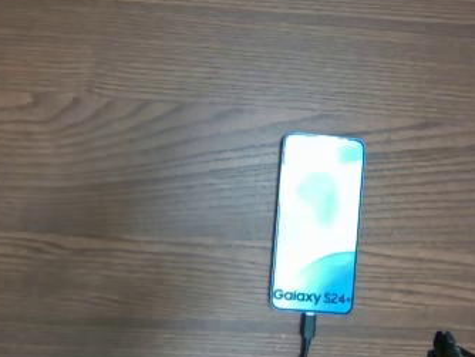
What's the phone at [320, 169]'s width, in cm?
7.4 cm
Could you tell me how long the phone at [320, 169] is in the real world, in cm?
15.8 cm
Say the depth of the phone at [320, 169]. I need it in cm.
41.3 cm
